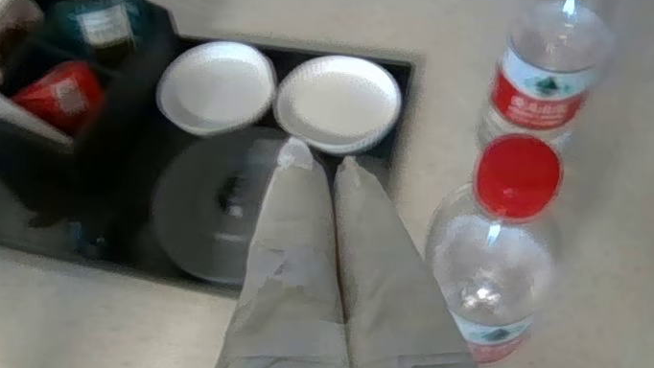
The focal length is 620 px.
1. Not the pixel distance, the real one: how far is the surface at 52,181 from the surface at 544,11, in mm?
It comes to 379 millimetres.
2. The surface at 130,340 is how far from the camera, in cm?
That's 42.3 centimetres.
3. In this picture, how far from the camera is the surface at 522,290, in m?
I'd estimate 0.280 metres.
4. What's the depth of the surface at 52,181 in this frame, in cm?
Roughly 48.6 centimetres.
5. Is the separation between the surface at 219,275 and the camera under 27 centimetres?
No
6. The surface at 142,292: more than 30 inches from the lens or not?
No
